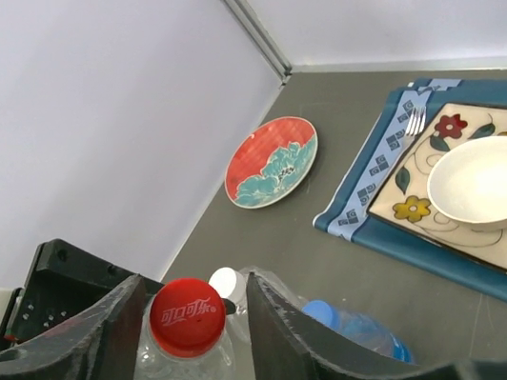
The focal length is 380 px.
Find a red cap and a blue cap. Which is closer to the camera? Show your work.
Red cap: pixel (189, 310), depth: about 14.0 cm
Blue cap: pixel (322, 311), depth: about 32.9 cm
Compare the depths: 14.0 < 32.9
Answer: red cap
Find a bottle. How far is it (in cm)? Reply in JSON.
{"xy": [170, 370], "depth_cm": 18.0}
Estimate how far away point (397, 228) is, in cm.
52.8
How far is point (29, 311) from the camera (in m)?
0.209
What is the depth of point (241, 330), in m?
0.439
